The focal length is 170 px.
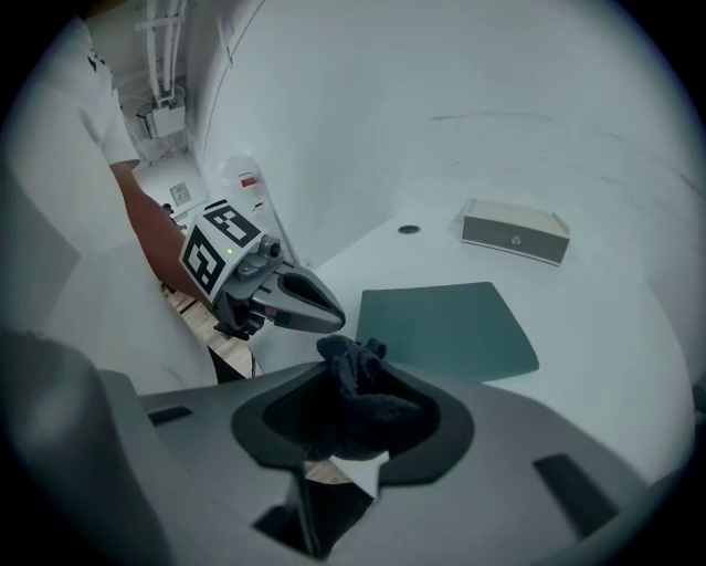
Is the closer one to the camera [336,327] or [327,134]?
[336,327]

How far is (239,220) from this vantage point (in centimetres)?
16.3

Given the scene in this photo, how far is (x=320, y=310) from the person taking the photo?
18.5cm

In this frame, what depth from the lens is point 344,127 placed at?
47.0cm

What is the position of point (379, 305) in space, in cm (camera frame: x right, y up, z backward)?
(4.0, -3.4, -24.5)

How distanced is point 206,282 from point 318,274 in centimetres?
24.6

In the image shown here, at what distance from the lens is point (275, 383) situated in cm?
6.8

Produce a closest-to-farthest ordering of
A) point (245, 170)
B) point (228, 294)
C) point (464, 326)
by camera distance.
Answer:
1. point (228, 294)
2. point (464, 326)
3. point (245, 170)

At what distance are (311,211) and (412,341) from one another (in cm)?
91.5

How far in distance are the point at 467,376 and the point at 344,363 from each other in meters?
0.137

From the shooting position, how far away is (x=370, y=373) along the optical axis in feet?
0.302

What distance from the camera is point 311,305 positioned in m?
0.182

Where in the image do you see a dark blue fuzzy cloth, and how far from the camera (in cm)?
[355,404], 7.7 cm

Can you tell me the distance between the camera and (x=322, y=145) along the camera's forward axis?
574mm

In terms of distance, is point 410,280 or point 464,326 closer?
point 464,326

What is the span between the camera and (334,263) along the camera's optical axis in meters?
0.397

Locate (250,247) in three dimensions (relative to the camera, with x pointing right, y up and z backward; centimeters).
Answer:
(-10.7, 3.7, -15.5)

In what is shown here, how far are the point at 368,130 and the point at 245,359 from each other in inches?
60.19
